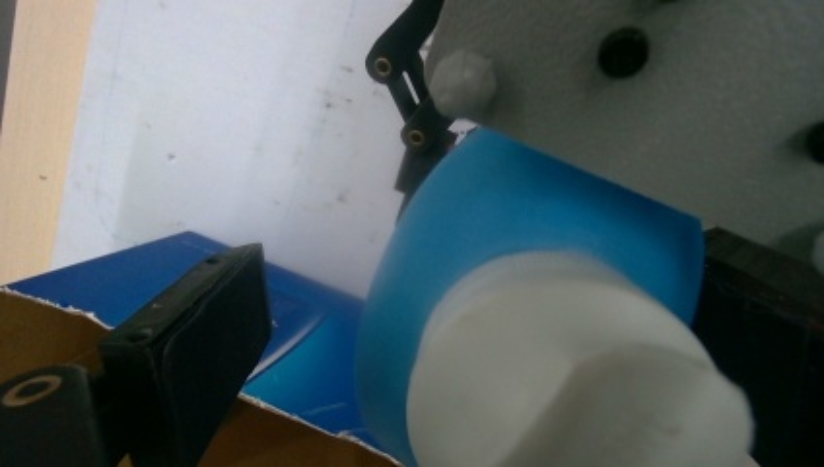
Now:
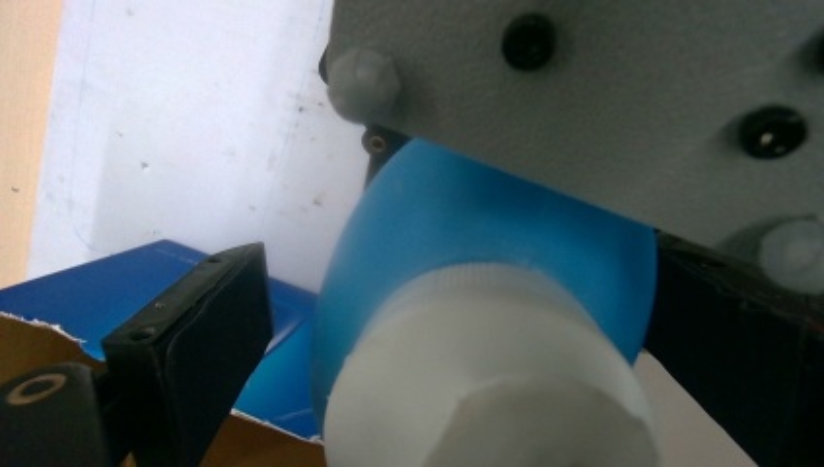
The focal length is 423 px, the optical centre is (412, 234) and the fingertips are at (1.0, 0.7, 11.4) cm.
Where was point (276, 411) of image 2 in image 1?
[304, 406]
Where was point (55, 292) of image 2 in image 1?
[86, 281]
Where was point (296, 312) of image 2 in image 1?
[318, 306]
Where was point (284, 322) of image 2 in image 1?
[309, 316]
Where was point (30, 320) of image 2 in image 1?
[65, 306]
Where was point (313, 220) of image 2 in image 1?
[337, 217]
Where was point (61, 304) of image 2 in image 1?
[93, 292]
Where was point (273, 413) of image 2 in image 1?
[300, 407]
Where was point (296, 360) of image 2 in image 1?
[321, 355]
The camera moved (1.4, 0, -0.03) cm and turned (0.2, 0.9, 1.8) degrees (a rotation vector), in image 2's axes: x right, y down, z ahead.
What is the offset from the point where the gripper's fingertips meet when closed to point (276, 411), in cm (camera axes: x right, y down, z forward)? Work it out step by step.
In image 1: (304, 406)
Lens distortion: small
Without the rotation = (304, 406) rotated by (-0.2, -0.9, -1.8) degrees = (302, 412)
Shift in x = 302 - 276 = 26 px
Pixels from centre = 302 - 412 = -110 px
Depth = (focal length × move right - pixels from centre × move ahead) / shift = (423 × 1.4 - (-110) × (-0.03)) / 26 = (592.2 - 3.3) / 26 = 588.9 / 26 = 22.6 cm
Right of the camera = (x - centre x) × depth / focal length = (276 - 412) × 22.6 / 423 = -7.3 cm
Down from the camera = (y - centre y) × depth / focal length = (411 - 234) × 22.6 / 423 = 9.5 cm
Offset = (right, down, depth) - fingertips = (-7.3, 9.5, 22.6) - (1.0, 0.7, 11.4) = (-8.3, 8.8, 11.2) cm
Would the fingertips close on that exact spot? no
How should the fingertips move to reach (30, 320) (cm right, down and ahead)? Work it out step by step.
In image 1: (65, 306)
Lens distortion: small
Without the rotation = (65, 306) rotated by (-0.2, -0.9, -1.8) degrees = (56, 320)
Shift in x = 56 - 30 = 26 px
Pixels from centre = 56 - 412 = -356 px
Depth = (focal length × move right - pixels from centre × move ahead) / shift = (423 × 1.4 - (-356) × (-0.03)) / 26 = (592.2 - 10.68) / 26 = 581.52 / 26 = 22.4 cm
Right of the camera ≈ -20.5 cm
Down from the camera ≈ 4.6 cm
Offset = (right, down, depth) - fingertips = (-20.5, 4.6, 22.4) - (1.0, 0.7, 11.4) = (-21.5, 3.9, 11.0) cm
Would the fingertips close on that exact spot? no
